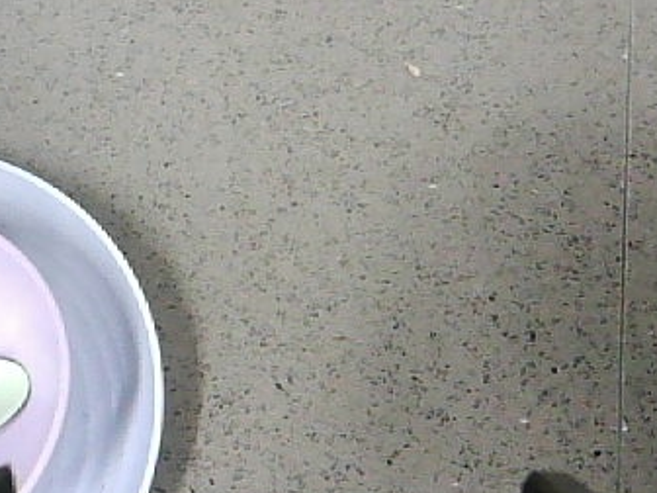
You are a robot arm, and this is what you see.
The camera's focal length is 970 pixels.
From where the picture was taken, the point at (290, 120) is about 42 cm away.
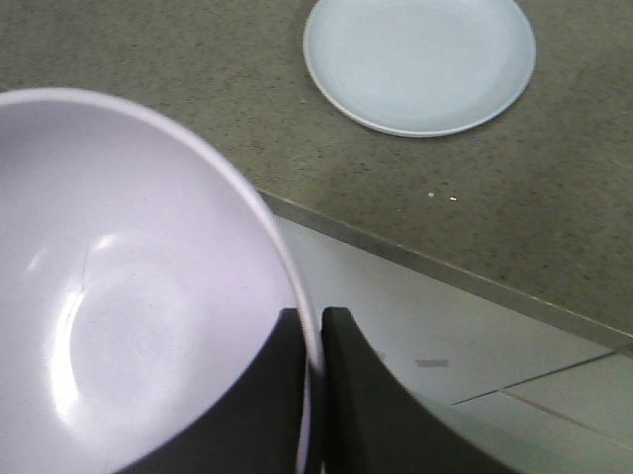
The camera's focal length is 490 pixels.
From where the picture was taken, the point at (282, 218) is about 46 cm away.
